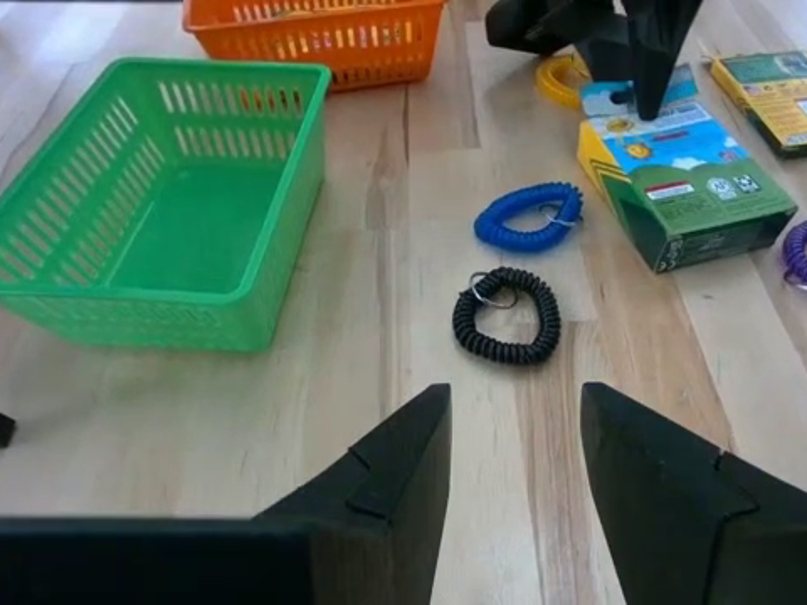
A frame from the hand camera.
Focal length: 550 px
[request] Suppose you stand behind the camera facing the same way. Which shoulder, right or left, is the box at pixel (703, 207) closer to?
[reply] right
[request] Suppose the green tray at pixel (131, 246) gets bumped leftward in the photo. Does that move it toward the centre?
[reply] no
